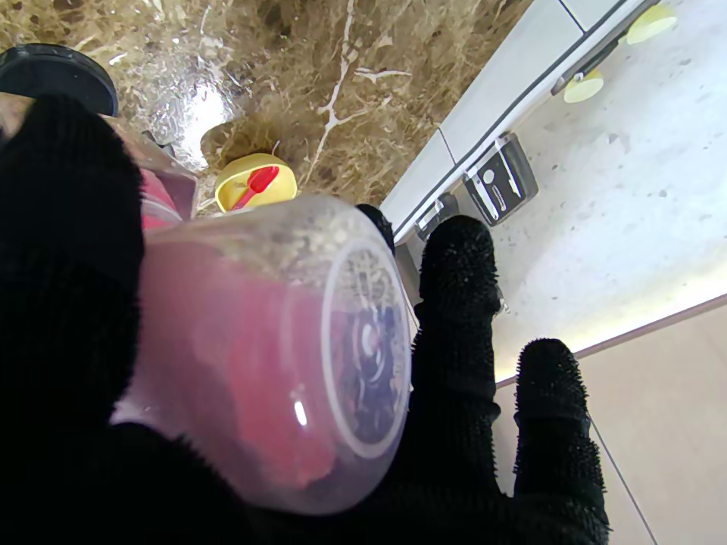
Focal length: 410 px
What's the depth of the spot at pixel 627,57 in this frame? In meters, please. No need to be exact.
0.49 m
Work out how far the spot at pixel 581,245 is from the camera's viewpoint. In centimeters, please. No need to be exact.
53 cm
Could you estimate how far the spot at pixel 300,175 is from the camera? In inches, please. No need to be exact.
22 in
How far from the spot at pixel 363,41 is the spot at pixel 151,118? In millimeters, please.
218 mm
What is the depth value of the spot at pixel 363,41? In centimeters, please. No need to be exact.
41 cm
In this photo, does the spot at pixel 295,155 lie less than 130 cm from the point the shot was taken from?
yes
